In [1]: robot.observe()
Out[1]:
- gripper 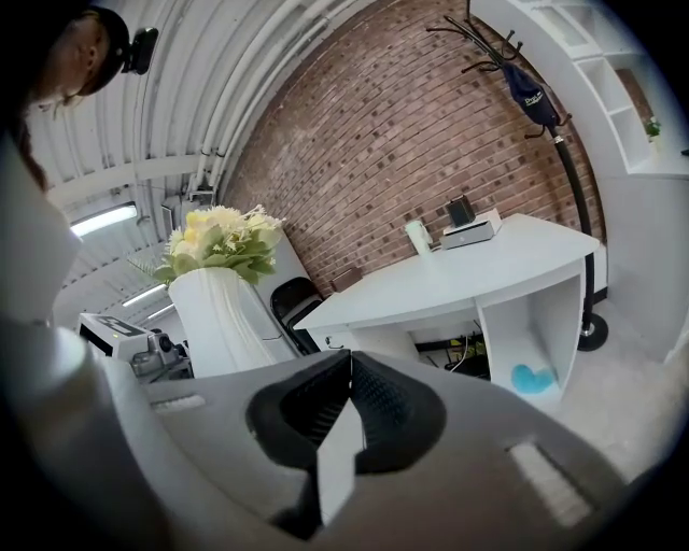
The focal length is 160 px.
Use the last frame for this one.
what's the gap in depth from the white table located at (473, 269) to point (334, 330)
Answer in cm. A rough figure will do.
Behind the white table located at (473, 269), at a greater camera distance, sits point (334, 330), by 34 centimetres.
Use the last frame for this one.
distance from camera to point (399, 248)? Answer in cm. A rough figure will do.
Point (399, 248) appears at a camera distance of 103 centimetres.
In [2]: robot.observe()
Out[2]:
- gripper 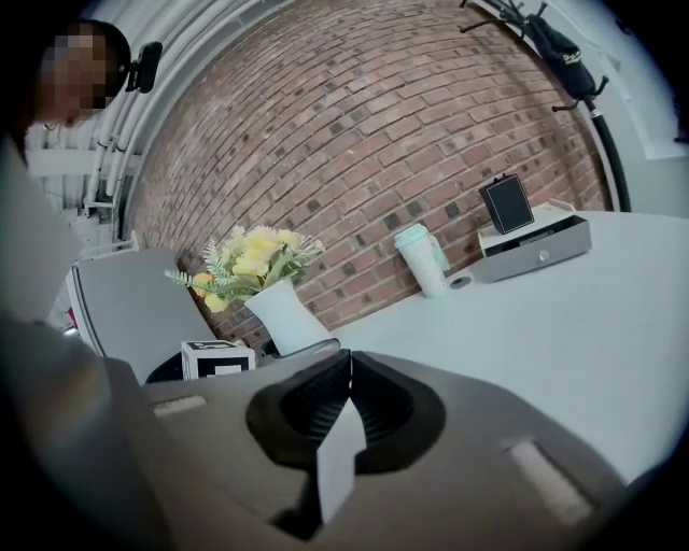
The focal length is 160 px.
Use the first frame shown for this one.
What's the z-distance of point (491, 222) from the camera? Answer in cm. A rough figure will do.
The camera is separated from point (491, 222) by 53 centimetres.
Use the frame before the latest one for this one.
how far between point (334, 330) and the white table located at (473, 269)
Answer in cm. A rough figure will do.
distance from point (334, 330) to the white table located at (473, 269) is roughly 64 centimetres
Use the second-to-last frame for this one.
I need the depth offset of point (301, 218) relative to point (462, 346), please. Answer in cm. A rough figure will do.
The range offset of point (301, 218) beyond point (462, 346) is 43 centimetres.
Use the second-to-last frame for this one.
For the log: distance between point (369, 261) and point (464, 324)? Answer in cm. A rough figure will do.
In the real scene, point (369, 261) and point (464, 324) are separated by 77 centimetres, point to point.
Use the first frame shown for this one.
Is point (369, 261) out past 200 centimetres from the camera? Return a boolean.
False
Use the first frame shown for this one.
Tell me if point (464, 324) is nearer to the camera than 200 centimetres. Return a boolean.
True
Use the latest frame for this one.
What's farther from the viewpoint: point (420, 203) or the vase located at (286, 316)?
Comparing point (420, 203) with the vase located at (286, 316), the object at greater depth is point (420, 203).
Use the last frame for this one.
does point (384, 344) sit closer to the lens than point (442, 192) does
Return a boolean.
True
